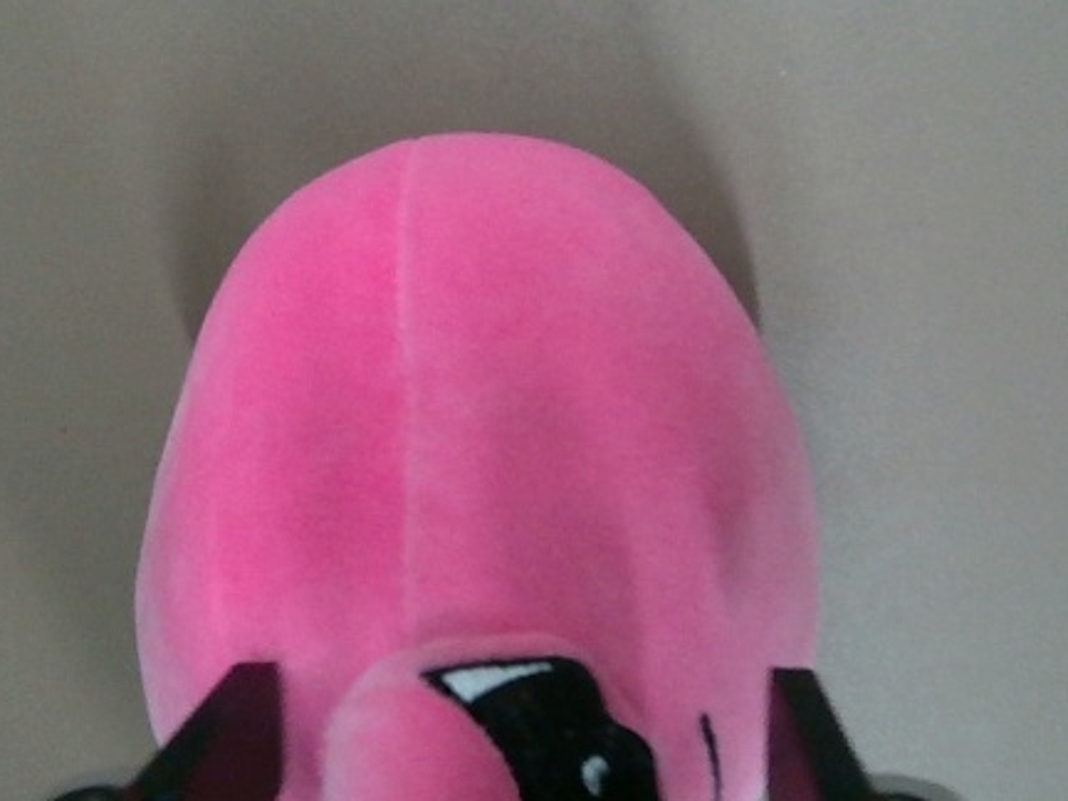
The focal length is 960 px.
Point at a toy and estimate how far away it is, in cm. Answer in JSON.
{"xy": [532, 765], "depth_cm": 12.7}
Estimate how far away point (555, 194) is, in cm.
17.3
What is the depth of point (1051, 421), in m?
0.261
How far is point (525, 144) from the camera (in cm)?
18.9
